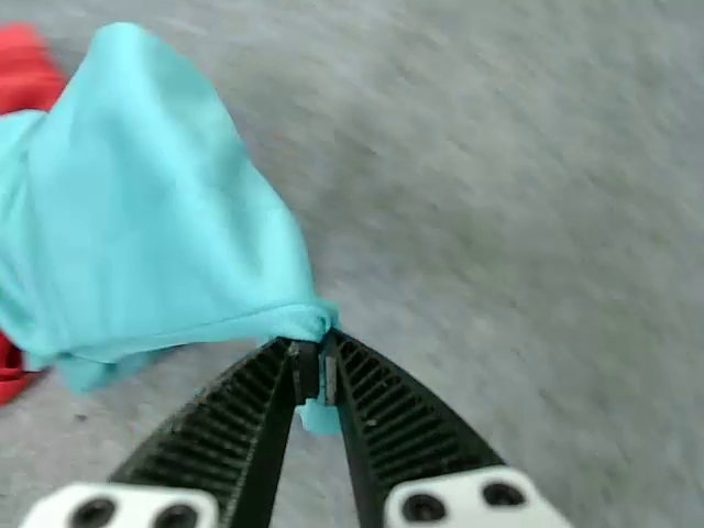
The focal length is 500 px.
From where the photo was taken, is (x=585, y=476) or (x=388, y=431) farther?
(x=585, y=476)

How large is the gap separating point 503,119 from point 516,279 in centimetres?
9.2

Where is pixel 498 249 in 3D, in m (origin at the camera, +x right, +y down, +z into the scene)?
(0.090, -0.006, 0.282)

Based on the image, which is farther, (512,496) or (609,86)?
(609,86)

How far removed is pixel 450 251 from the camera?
0.927 feet

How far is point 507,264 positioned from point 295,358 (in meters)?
0.193

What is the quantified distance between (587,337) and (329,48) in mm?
220

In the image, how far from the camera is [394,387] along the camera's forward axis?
10.5 centimetres

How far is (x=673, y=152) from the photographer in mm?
286

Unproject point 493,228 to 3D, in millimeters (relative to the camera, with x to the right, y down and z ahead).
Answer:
(87, -18, 283)

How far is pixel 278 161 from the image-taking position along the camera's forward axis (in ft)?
0.944

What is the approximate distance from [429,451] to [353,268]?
0.653ft

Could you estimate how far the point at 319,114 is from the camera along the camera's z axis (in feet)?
0.946

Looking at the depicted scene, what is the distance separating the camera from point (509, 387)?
0.919 feet

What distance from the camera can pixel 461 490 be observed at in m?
0.074

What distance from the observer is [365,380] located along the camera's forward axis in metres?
0.107

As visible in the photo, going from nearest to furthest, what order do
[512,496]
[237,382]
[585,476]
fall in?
1. [512,496]
2. [237,382]
3. [585,476]
